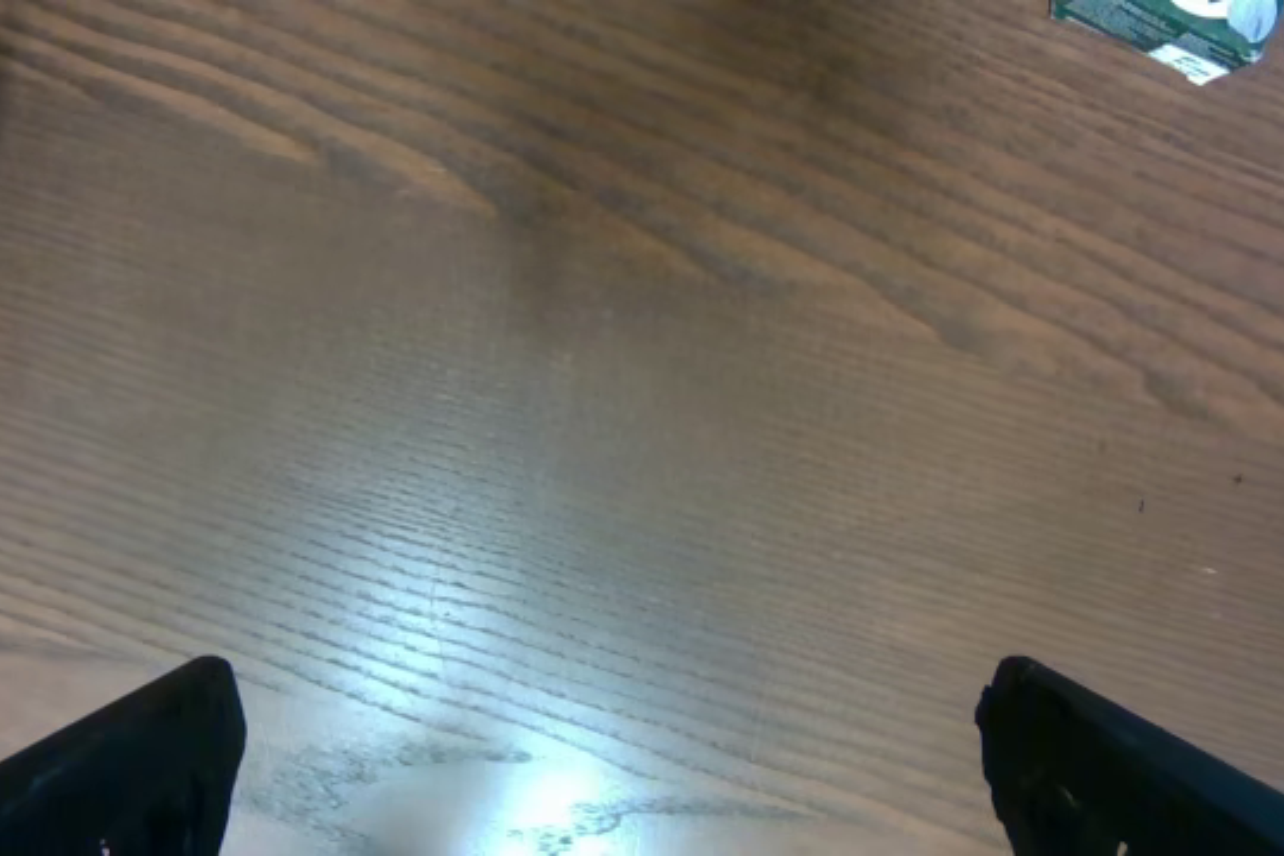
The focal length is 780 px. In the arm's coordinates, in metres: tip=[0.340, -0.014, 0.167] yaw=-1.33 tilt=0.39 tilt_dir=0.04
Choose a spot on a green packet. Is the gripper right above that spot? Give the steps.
Green packet: at (1204, 36)
Where the gripper would land: (559, 491)
Offset right in the picture ≈ 0.207 m
Offset up in the picture ≈ 0.152 m
Picture right, in the arm's axes = (cos(yaw), sin(yaw)) = (cos(-1.33), sin(-1.33)) = (0.238, -0.971)
Picture up, in the arm's axes = (-sin(yaw), cos(yaw)) = (0.971, 0.238)
Move = offset right * picture right + offset up * picture up = 0.207 * (0.238, -0.971) + 0.152 * (0.971, 0.238) = (0.197, -0.165) m
Goal = tip + move = (0.340, -0.014) + (0.197, -0.165) = (0.537, -0.179) m
Distance to move = sqrt(0.197^2 + (-0.165)^2) = 0.257 m
Lined up (within 0.02 m)? 0.257 >= 0.02, so no
